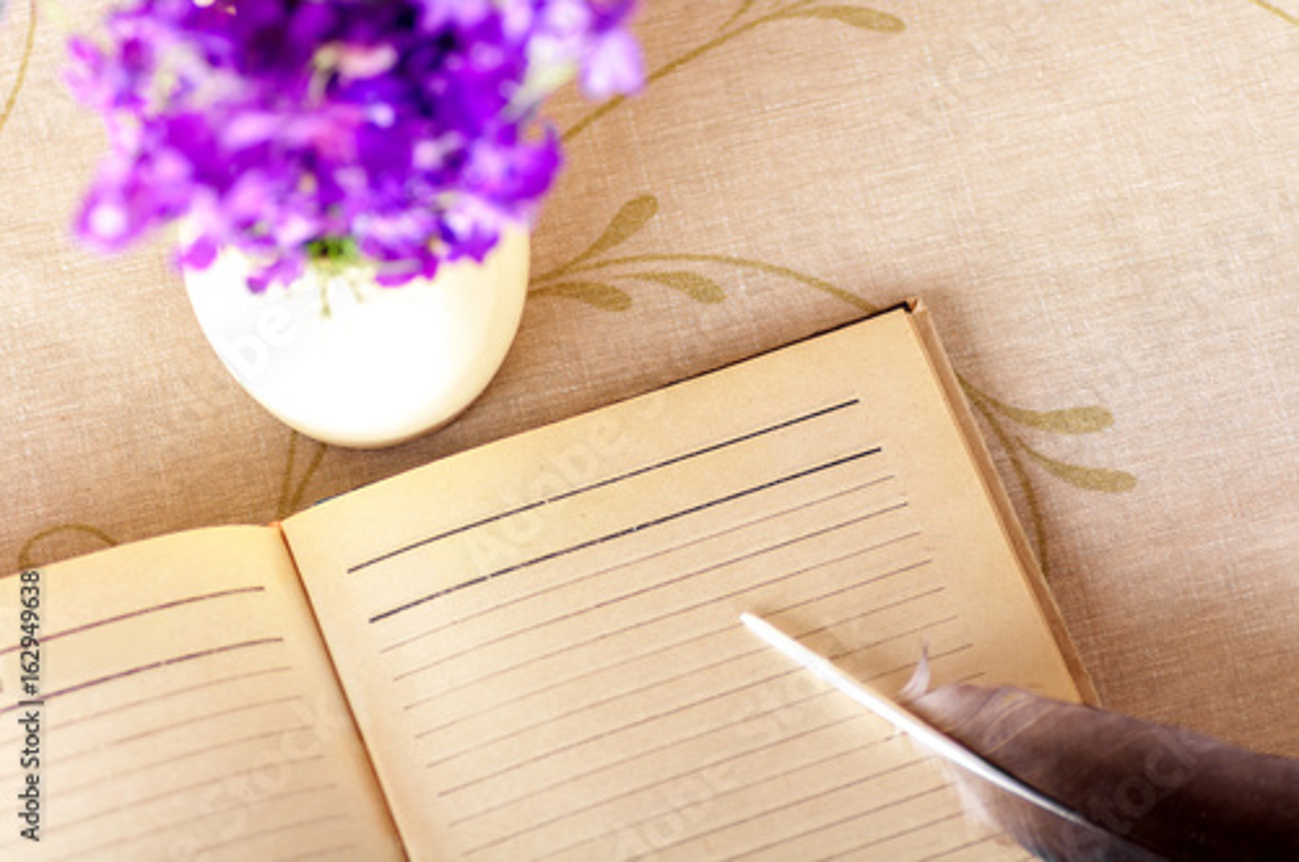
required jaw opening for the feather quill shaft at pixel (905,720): 4 mm
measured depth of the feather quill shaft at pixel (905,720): 374 mm
